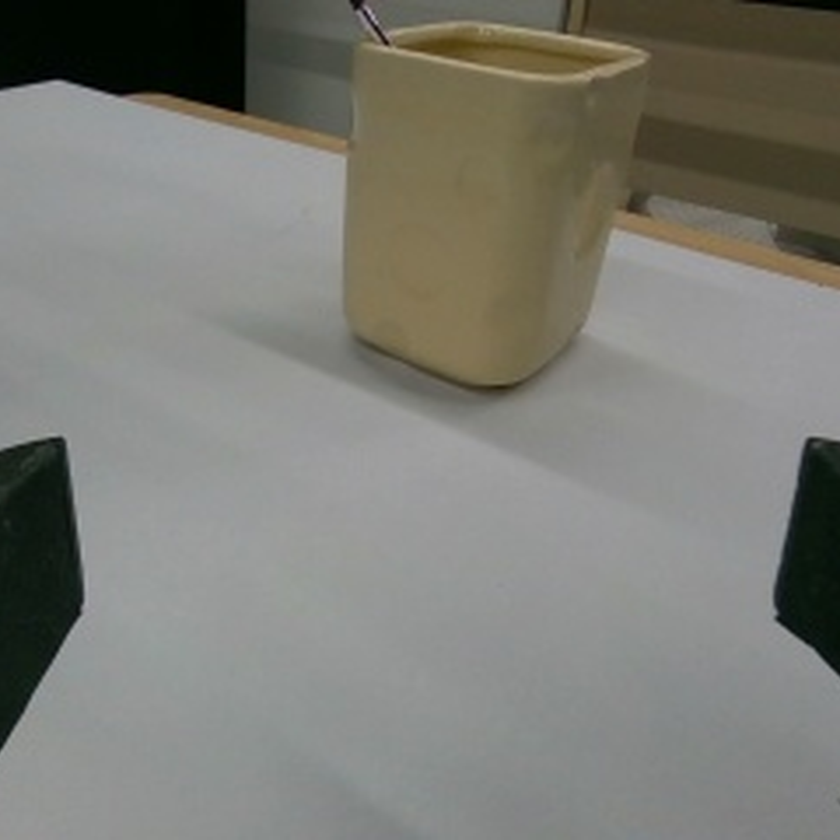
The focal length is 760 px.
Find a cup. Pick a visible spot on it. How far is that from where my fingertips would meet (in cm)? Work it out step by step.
Where the fingertips would meet: pixel (419, 463), depth ~ 11.2 cm
Cup: pixel (498, 106), depth ~ 21.7 cm
Forward = object depth - fingertip depth = 21.7 - 11.2 = 10.5 cm
Right of the fingertips ~ 3.1 cm
Down from the fingertips ~ -9.6 cm
Straight-line distance = sqrt(forward**2 + right**2 + down**2) = sqrt(10.5**2 + 3.1**2 + (-9.6)**2) = 14.6 cm
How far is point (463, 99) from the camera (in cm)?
22.2
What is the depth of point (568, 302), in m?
0.275
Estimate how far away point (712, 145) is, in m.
1.342
